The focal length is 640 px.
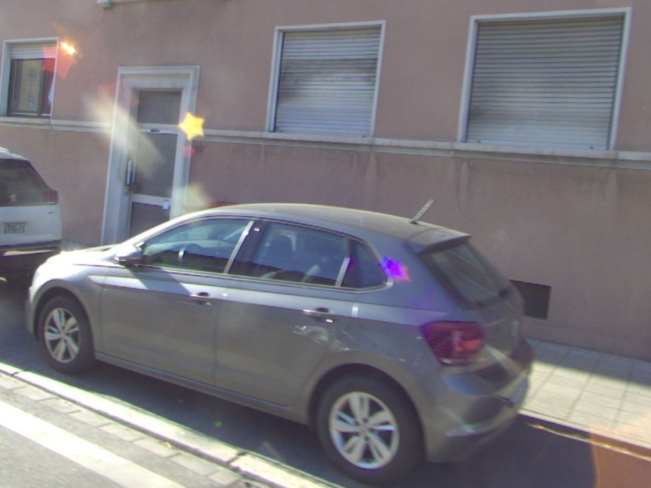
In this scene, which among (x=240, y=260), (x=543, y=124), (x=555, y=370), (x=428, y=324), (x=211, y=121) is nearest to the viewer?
(x=428, y=324)

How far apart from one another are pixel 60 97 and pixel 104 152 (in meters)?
1.60

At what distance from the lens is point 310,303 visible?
3.84 metres

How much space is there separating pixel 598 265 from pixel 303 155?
153 inches

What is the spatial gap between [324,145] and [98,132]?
14.7ft

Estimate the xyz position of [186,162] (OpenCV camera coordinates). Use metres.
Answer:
(-2.18, -1.23, 9.82)

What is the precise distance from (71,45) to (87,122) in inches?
57.8

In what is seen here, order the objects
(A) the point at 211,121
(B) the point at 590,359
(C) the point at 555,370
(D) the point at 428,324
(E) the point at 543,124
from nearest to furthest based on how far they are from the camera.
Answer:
(D) the point at 428,324
(C) the point at 555,370
(B) the point at 590,359
(E) the point at 543,124
(A) the point at 211,121

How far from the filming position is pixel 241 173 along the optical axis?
9.36 meters

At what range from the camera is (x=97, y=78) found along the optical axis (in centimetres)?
1077

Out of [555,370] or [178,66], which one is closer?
[555,370]

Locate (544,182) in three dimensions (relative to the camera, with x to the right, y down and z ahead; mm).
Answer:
(2449, -678, 7458)

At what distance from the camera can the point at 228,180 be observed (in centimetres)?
946

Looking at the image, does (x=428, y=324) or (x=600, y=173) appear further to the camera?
(x=600, y=173)

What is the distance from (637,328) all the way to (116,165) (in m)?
7.93

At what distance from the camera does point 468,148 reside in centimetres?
777

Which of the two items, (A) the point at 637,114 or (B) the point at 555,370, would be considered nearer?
(B) the point at 555,370

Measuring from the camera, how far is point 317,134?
8.92 m

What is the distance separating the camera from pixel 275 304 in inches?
155

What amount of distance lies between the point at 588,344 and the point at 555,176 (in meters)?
1.79

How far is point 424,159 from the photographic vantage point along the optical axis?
26.5 feet

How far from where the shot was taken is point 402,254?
3784 millimetres

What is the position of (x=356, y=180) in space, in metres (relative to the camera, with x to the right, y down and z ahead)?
(0.39, -0.82, 8.52)
